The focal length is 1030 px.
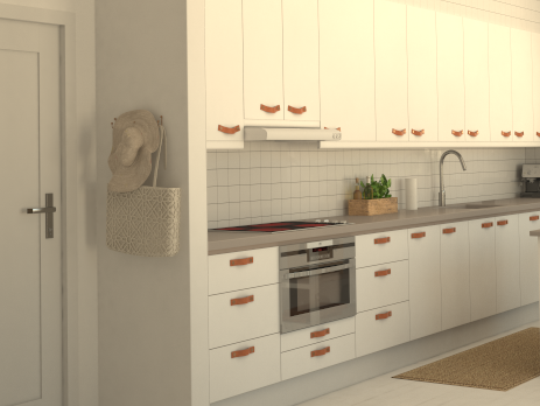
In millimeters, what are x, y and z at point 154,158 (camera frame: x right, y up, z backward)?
(-536, 213, -4923)

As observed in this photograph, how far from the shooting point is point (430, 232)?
6.63 meters

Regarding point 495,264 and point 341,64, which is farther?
point 495,264

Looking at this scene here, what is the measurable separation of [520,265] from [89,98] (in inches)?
153

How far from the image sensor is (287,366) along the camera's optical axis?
5.47 m

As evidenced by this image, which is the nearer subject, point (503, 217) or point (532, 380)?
point (532, 380)

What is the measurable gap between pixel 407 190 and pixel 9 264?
10.7ft

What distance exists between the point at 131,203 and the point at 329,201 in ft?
6.72

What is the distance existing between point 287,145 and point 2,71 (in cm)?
206

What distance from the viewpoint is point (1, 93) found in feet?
15.7

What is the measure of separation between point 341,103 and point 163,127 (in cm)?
165

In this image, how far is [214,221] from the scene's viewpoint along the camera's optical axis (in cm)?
585

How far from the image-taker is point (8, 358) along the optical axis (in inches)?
191

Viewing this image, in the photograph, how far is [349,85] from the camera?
6.28 meters

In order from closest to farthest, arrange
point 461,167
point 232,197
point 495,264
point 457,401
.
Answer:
point 457,401
point 232,197
point 495,264
point 461,167

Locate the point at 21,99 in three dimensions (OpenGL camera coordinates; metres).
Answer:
(-1.13, 0.48, -4.87)

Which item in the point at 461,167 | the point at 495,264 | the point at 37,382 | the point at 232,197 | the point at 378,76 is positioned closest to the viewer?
the point at 37,382

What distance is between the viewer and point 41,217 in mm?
4963

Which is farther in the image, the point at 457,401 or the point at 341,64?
the point at 341,64

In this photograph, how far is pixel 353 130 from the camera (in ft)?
20.7

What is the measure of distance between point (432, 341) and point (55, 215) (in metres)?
2.82

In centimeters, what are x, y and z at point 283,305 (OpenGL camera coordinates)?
(8, -52, -542)

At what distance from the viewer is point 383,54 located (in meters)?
6.58
